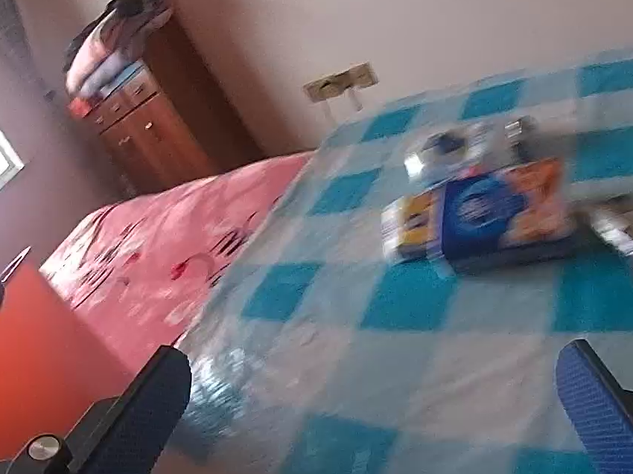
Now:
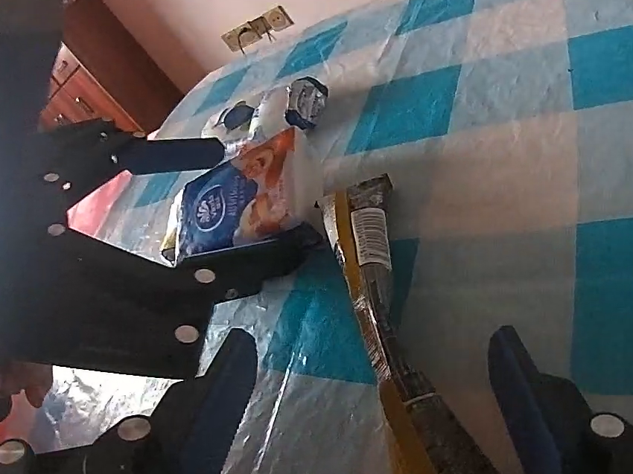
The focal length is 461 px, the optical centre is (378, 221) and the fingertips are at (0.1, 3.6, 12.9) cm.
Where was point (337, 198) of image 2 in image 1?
[610, 204]
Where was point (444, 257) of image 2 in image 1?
out of view
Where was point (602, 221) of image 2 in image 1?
out of view
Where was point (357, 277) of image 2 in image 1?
out of view
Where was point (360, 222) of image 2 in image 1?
out of view
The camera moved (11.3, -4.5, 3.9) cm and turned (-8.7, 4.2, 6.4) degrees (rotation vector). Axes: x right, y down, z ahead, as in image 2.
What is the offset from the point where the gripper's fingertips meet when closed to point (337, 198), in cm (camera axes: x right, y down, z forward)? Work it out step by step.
Same point in image 1: (610, 204)
Lens distortion: too large to triangulate
Depth ≈ 17.6 cm
Right of the camera = (x − centre x) × depth / focal length = (337 − 378) × 17.6 / 461 = -1.6 cm
Down from the camera = (y − centre y) × depth / focal length = (198 − 221) × 17.6 / 461 = -0.9 cm
Offset = (right, down, depth) − fingertips = (-1.6, -0.9, 17.6) − (0.1, 3.6, 12.9) = (-1.7, -4.5, 4.7) cm
Is that point where the fingertips would close? no
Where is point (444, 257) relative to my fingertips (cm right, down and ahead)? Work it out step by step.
Same point in image 1: out of view, so can't triangulate
Depth ≈ 15.8 cm
Right of the camera = (x − centre x) × depth / focal length = (444 − 378) × 15.8 / 461 = 2.3 cm
Down from the camera = (y − centre y) × depth / focal length = (257 − 221) × 15.8 / 461 = 1.2 cm
Offset = (right, down, depth) − fingertips = (2.3, 1.2, 15.8) − (0.1, 3.6, 12.9) = (2.2, -2.4, 2.9) cm
Is that point where the fingertips would close? no
